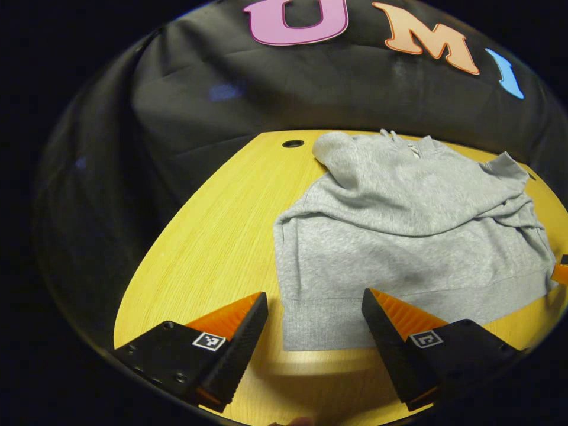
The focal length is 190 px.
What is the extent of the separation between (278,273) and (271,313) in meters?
0.04

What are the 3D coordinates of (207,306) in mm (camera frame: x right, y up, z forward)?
(-80, -103, 157)

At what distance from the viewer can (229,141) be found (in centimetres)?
54.6

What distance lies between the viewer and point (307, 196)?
0.768 ft

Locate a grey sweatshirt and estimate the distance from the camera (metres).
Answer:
(407, 236), 0.167 metres

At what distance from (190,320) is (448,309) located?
24.2 cm

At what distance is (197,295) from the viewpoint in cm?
16.8

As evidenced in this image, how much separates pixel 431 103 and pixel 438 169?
345mm

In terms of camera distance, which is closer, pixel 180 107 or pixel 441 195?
pixel 441 195

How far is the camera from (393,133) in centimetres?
35.0

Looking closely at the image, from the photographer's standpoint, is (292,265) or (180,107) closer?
(292,265)

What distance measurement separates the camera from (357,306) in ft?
0.43

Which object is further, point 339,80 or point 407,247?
point 339,80

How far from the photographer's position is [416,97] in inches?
13.15

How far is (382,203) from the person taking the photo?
18.6 cm

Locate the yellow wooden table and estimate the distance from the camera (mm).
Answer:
(212, 248), 216 mm

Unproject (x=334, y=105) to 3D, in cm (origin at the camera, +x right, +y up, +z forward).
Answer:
(12.6, 33.9, 43.2)

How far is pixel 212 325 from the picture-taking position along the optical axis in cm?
8.9

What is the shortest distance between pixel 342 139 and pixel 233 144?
1.399 feet
